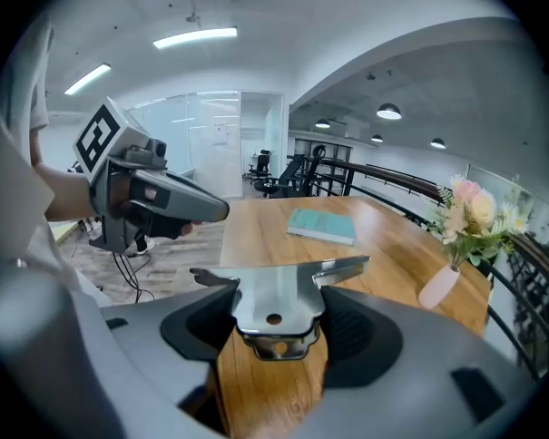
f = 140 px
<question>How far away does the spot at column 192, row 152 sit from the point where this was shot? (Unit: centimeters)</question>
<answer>257 centimeters</answer>
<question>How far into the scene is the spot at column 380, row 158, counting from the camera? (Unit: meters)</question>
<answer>4.80 meters</answer>
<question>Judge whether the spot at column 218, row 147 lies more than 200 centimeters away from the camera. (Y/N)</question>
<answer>Y</answer>
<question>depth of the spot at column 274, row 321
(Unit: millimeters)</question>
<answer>63 millimeters</answer>
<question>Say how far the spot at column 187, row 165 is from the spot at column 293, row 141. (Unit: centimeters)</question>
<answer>411 centimeters</answer>
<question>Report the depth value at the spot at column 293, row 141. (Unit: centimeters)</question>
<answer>505 centimeters</answer>
